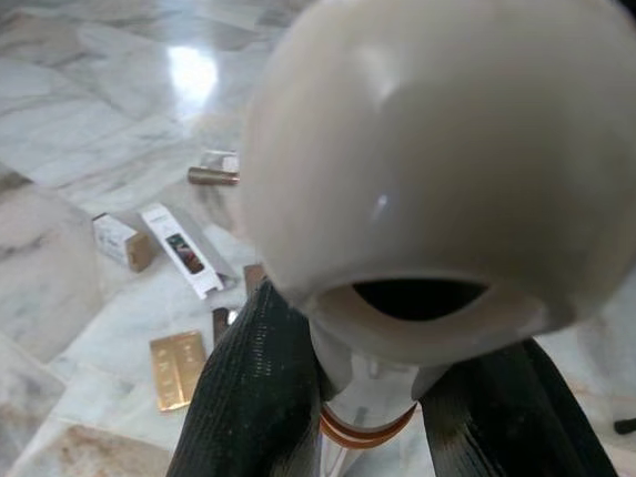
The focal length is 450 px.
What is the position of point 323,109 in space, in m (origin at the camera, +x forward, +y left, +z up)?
(0.057, -0.001, 0.016)

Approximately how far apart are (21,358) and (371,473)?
63.3 cm

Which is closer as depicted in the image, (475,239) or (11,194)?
(475,239)

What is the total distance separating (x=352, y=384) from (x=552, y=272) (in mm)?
34

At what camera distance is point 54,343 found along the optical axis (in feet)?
2.713

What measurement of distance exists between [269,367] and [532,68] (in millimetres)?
50

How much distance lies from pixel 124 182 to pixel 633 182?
1.179 metres

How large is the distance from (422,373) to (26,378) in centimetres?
91.0

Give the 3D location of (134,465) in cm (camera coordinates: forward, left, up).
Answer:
(70.3, 28.2, -35.1)

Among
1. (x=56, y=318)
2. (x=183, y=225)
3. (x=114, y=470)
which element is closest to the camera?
(x=114, y=470)

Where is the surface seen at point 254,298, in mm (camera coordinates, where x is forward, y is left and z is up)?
(73, 10, -10)

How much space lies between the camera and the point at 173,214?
1051 mm

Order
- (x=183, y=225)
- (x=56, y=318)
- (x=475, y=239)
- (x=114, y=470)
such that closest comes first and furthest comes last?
(x=475, y=239) < (x=114, y=470) < (x=56, y=318) < (x=183, y=225)

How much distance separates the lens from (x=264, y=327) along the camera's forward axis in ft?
0.217

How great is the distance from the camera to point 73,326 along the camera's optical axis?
0.849m

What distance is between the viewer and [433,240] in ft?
0.180

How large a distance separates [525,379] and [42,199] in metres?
1.201

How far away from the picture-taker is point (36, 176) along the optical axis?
1.104 metres

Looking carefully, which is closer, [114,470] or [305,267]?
[305,267]

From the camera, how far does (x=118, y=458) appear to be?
70.8 cm

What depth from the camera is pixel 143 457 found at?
0.710 meters

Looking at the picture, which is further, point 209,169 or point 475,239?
point 209,169

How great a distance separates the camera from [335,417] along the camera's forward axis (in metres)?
0.088
